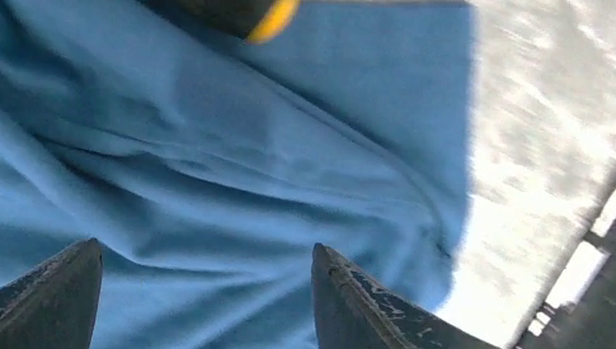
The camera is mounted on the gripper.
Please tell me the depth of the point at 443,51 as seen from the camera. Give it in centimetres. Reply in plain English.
The point at 443,51 lies at roughly 18.6 centimetres from the camera.
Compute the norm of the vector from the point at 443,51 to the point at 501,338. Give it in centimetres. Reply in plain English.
The vector from the point at 443,51 to the point at 501,338 has a length of 13.9 centimetres.
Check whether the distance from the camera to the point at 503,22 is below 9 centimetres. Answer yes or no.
No.
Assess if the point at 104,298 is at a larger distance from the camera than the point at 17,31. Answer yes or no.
Yes.
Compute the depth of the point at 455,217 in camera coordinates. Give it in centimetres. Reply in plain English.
The distance from the camera to the point at 455,217 is 21.0 centimetres.
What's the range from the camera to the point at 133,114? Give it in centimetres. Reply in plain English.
The distance from the camera to the point at 133,114 is 17.7 centimetres.
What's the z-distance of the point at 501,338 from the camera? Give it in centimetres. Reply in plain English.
Seen from the camera, the point at 501,338 lies at a depth of 25.6 centimetres.
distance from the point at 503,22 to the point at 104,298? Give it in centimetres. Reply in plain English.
Between the point at 503,22 and the point at 104,298, the distance is 17.1 centimetres.
